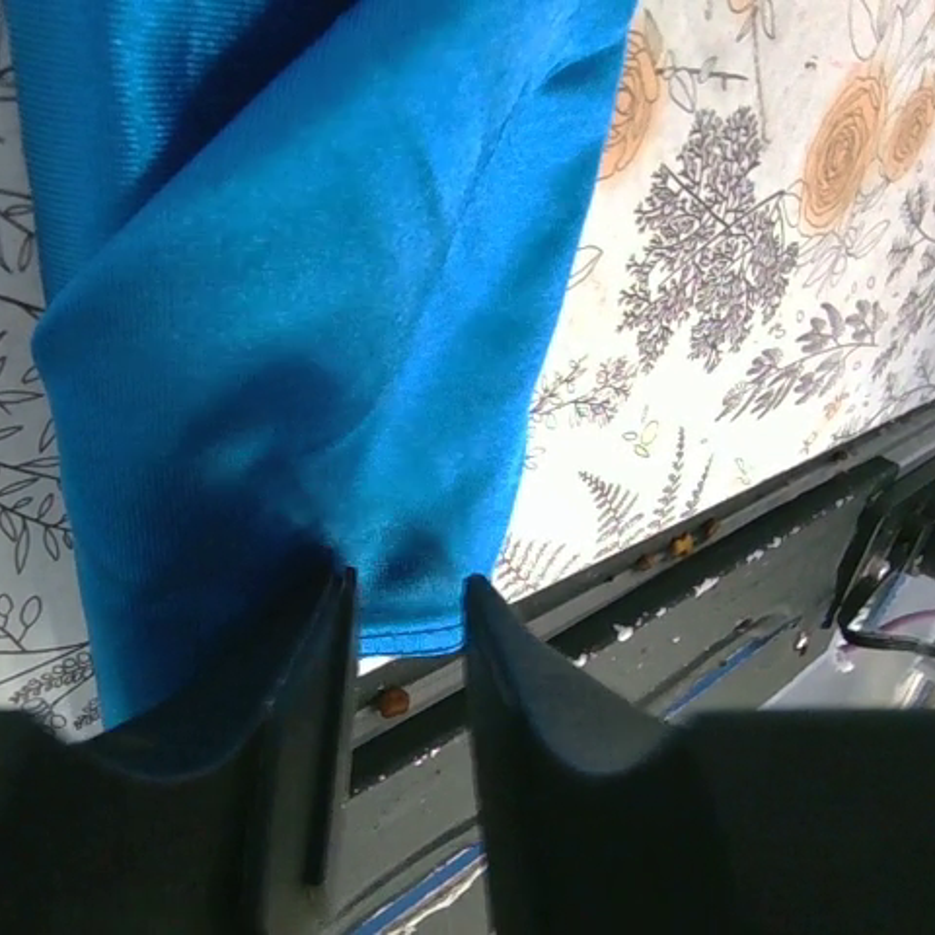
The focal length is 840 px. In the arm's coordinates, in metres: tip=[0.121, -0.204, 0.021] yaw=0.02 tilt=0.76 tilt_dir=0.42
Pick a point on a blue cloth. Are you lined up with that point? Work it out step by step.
Blue cloth: pixel (314, 160)
Going straight down, the gripper lands at: (400, 582)
Gap right in the image ≈ -0.016 m
Gap up in the image ≈ 0.076 m
Image right, in the arm's axes = (cos(yaw), sin(yaw)) = (cos(0.02), sin(0.02)) = (1.000, 0.020)
Image up, in the arm's axes = (-sin(yaw), cos(yaw)) = (-0.020, 1.000)
Move = gap right · image right + gap up · image up = -0.016 · (1.000, 0.020) + 0.076 · (-0.020, 1.000) = (-0.018, 0.076) m
Target = tip + move = (0.121, -0.204) + (-0.018, 0.076) = (0.103, -0.128) m
Length of the move = √((-0.018)² + 0.076²) = 0.078 m
Lined up (within 0.02 m)? 0.078 ≥ 0.02, so no
